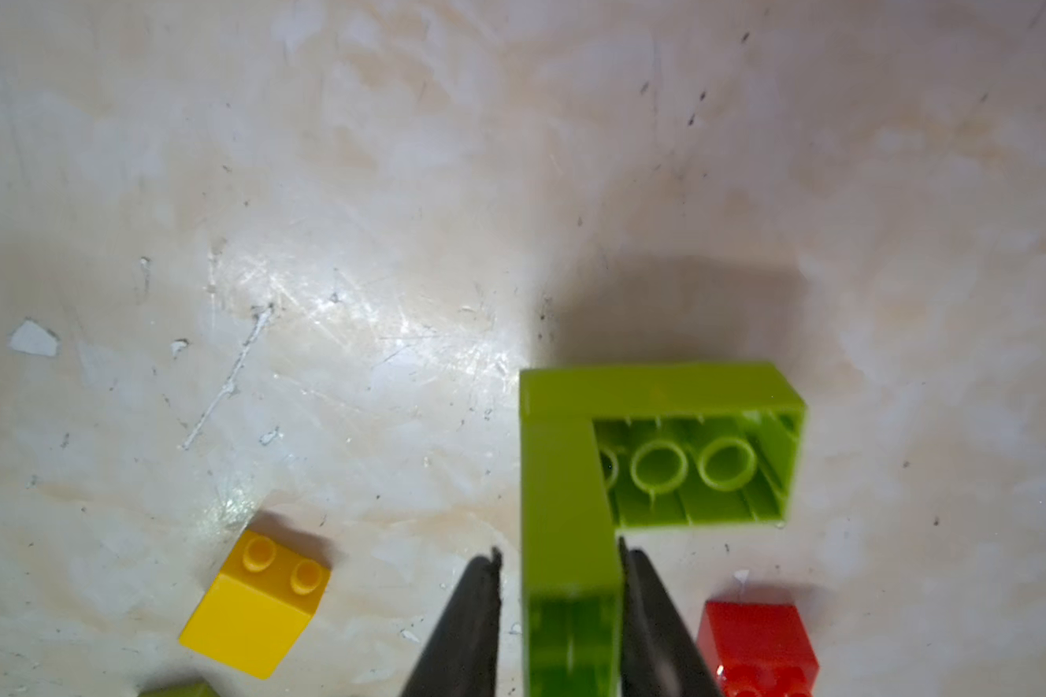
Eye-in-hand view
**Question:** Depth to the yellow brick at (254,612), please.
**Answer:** ~6.5 in

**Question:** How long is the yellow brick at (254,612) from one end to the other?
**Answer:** ~1.7 in

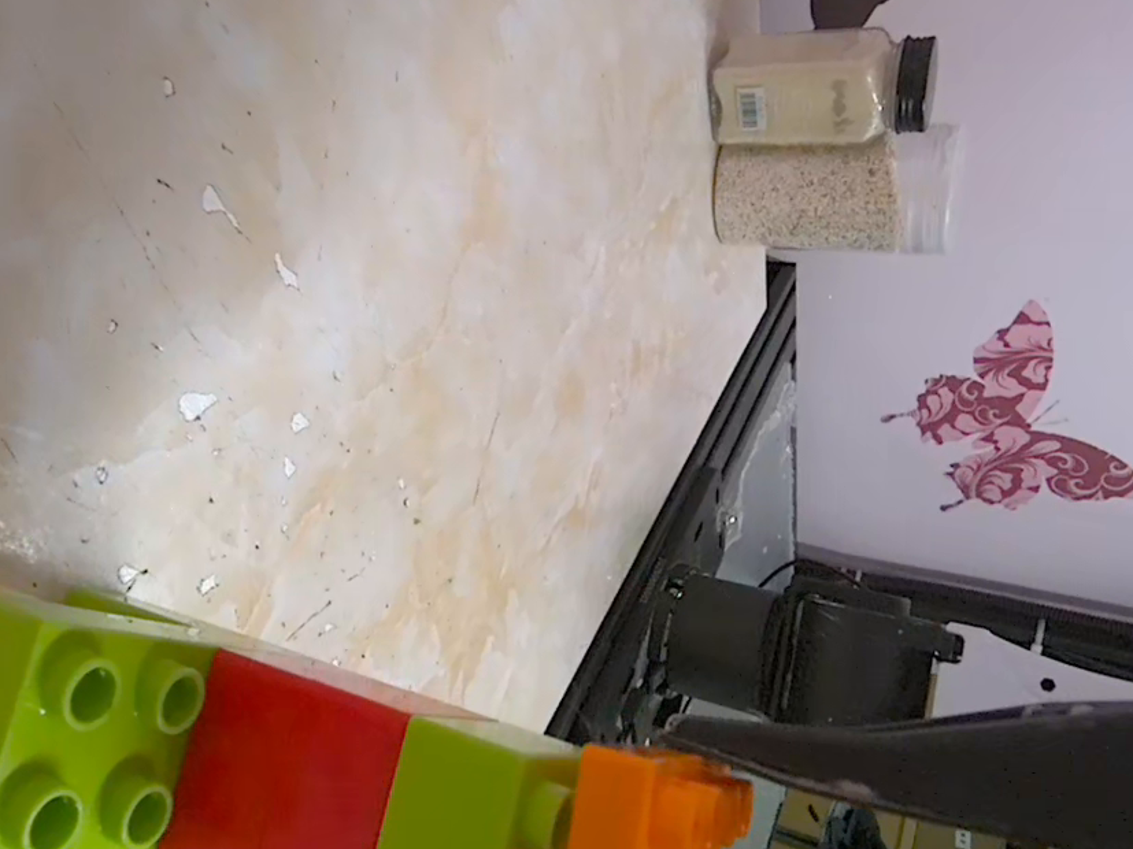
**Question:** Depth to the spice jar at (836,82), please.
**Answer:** ~18.0 in

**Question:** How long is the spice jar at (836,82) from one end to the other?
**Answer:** ~4.1 in

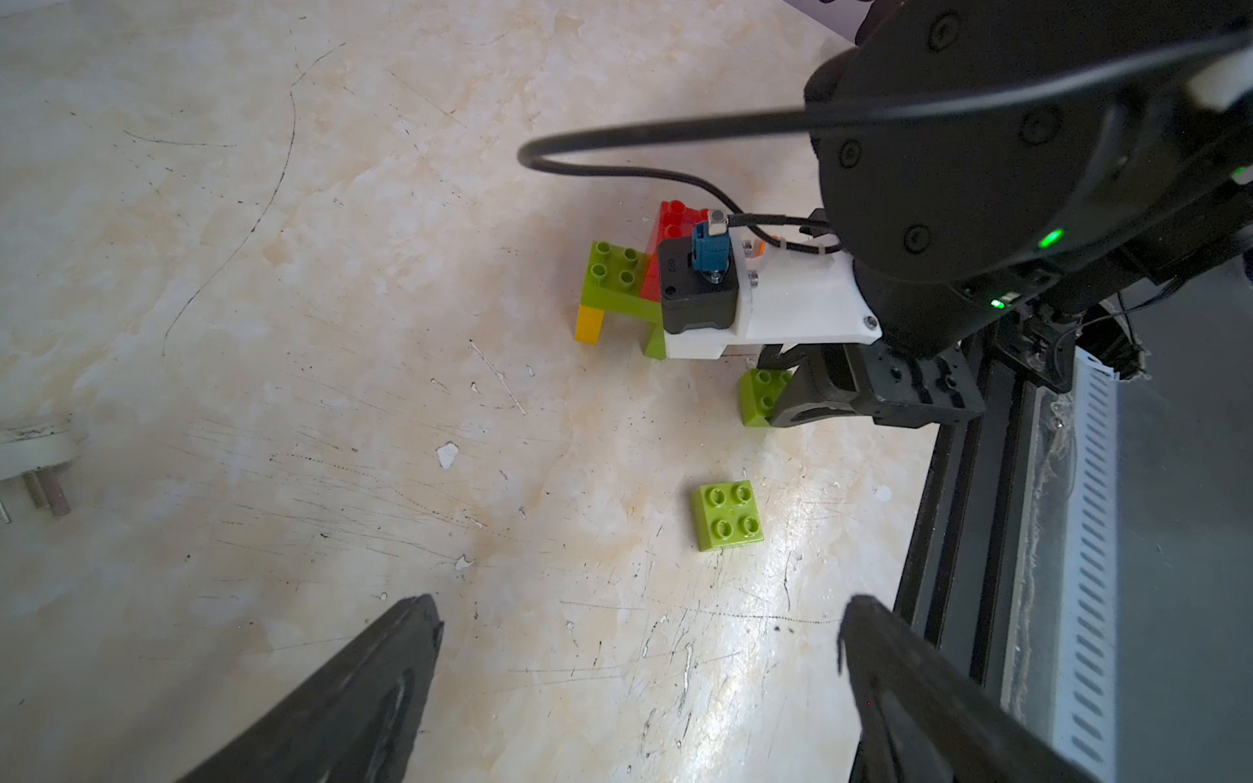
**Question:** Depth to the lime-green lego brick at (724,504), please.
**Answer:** ~9.5 in

